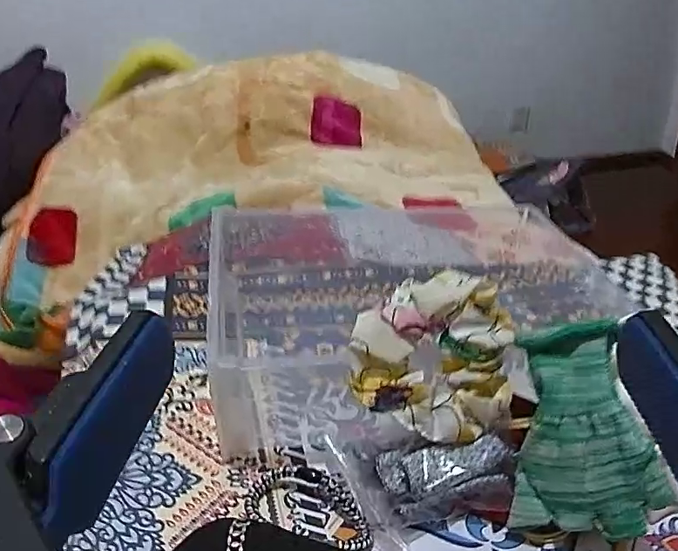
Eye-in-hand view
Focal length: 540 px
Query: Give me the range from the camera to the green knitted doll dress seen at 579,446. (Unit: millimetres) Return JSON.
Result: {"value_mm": 224}
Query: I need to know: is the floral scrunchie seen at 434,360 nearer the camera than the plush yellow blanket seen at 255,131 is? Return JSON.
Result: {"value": true}
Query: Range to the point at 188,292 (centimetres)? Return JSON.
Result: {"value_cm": 41.5}
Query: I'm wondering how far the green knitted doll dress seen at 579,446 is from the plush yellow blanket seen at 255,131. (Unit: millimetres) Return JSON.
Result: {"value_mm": 675}
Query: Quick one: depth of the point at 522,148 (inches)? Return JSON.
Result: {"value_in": 76.6}
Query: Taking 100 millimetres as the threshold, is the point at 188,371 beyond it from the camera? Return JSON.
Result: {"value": true}
